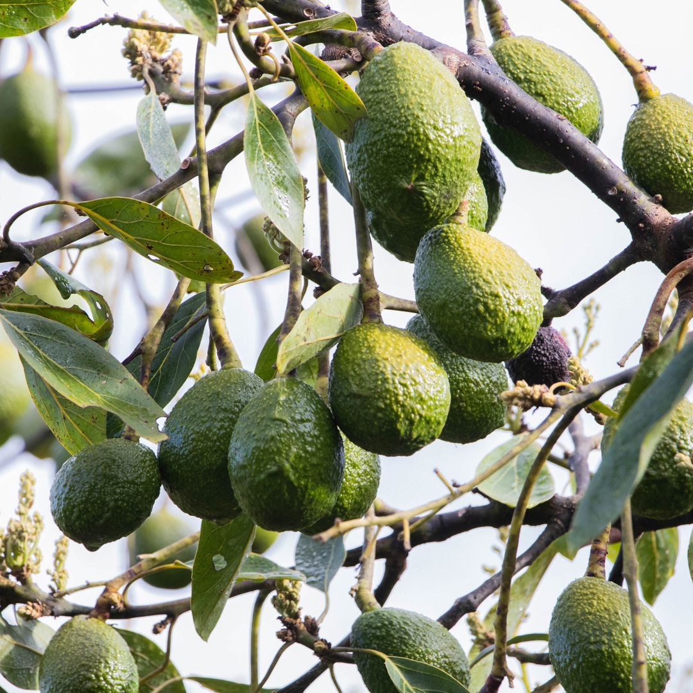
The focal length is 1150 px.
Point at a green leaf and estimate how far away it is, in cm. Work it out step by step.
Location: (162, 237)
Endpoints: (79, 203), (239, 276)
Size in the image = √((239 − 79)² + (276 − 203)²) = 176 px
Physical size ≈ 10.0 cm
Depth = focal length × physical size ÷ size in the image = 1150 × 10.0 ÷ 176 = 65.3 cm
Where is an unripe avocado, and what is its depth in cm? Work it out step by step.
Location: (412, 138)
Endpoints: (408, 43), (419, 231)
Size in the image = √((419 − 408)² + (231 − 43)²) = 188 px
Physical size ≈ 10.0 cm
Depth = focal length × physical size ÷ size in the image = 1150 × 10.0 ÷ 188 = 61.2 cm
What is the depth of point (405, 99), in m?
0.606
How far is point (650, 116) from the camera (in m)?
0.701
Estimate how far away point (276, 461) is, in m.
0.551
